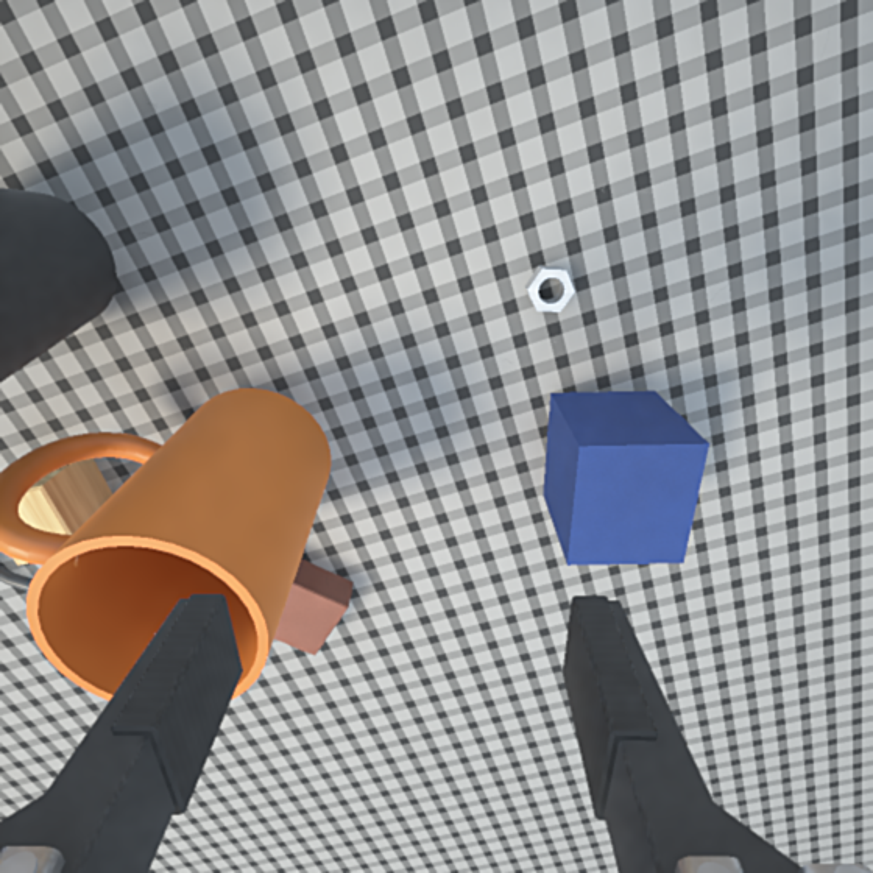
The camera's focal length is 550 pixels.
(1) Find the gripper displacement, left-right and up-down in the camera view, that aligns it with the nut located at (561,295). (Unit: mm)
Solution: 54mm to the right and 37mm up
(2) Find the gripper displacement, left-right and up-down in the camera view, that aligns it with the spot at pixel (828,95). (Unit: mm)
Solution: 144mm to the right and 106mm up
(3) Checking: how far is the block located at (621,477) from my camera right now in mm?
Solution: ~201mm
